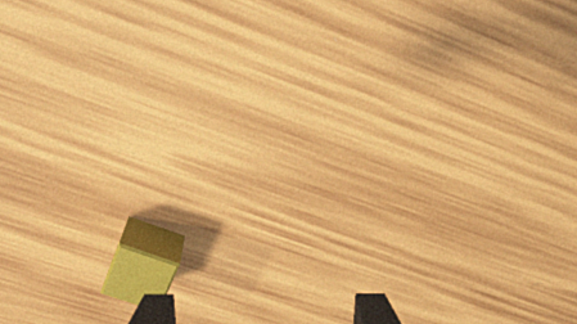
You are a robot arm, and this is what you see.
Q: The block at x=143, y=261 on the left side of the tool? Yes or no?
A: yes
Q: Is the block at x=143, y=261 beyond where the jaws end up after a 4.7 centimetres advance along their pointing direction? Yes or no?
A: yes
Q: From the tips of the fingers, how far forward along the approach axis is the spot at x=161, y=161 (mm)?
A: 131 millimetres
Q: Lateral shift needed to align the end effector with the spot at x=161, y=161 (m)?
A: left: 0.049 metres
